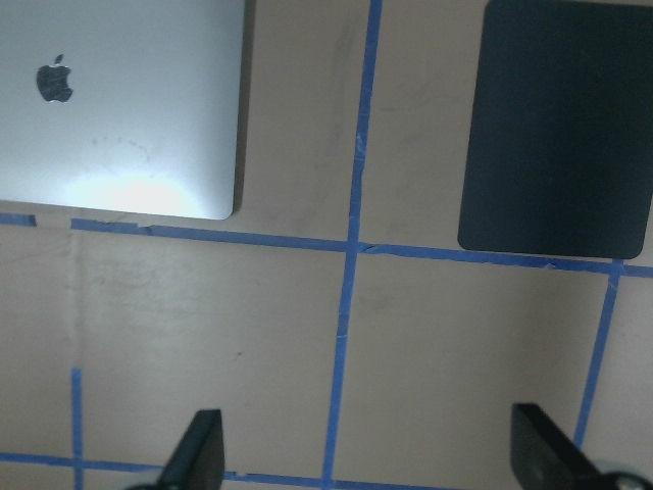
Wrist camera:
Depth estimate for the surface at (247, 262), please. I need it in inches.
16.8
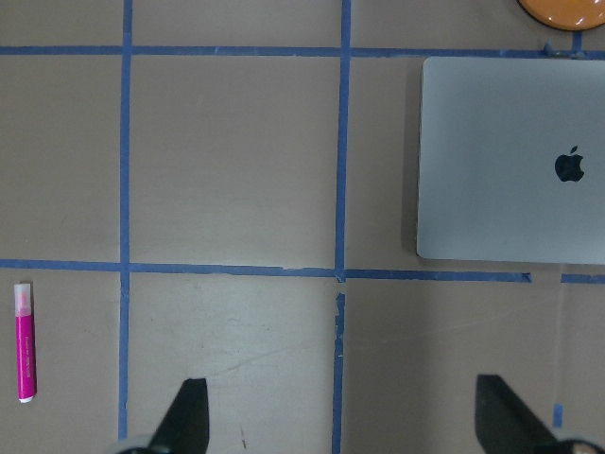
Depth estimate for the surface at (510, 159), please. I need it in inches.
18.1
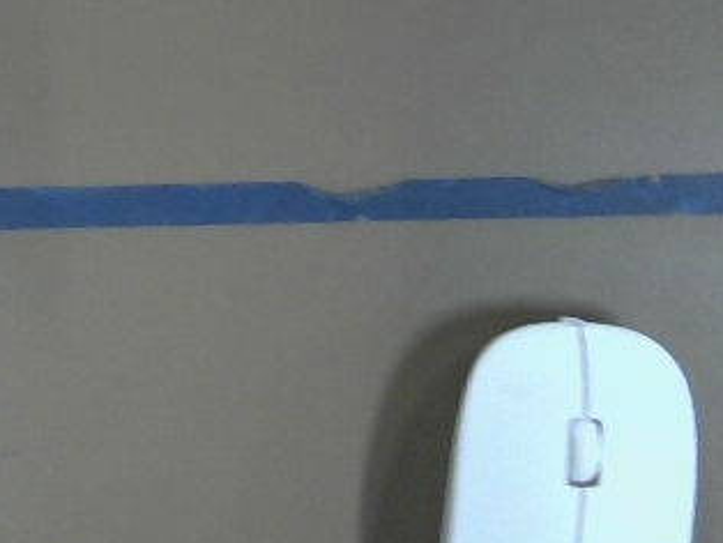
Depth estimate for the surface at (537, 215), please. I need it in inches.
10.1
